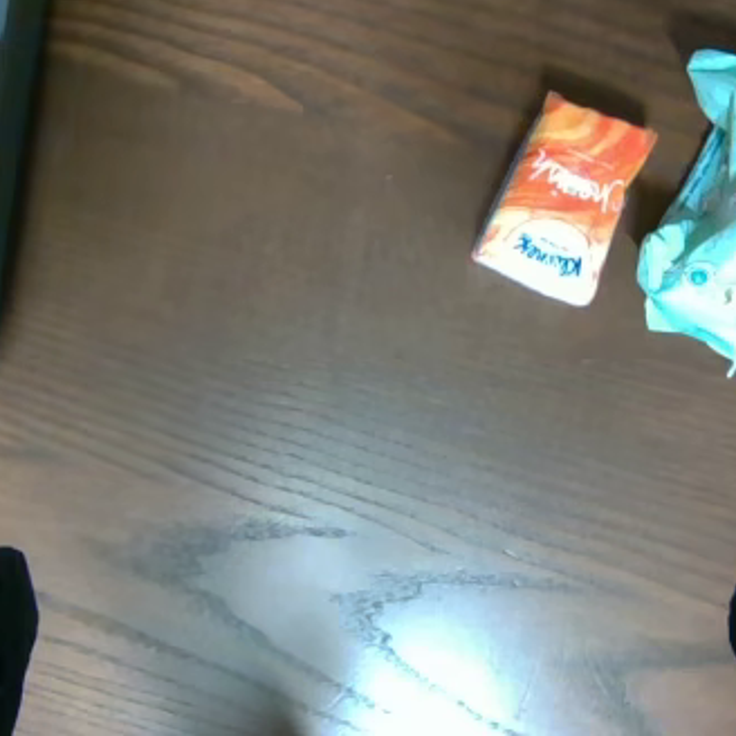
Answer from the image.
Query: Jaw opening for the orange packet at pixel column 546, row 238, in centimetres? Return JSON.
Result: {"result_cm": 5}
Query: Roughly how long would you say the orange packet at pixel column 546, row 238 is, in centimetres? Return JSON.
Result: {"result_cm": 7}
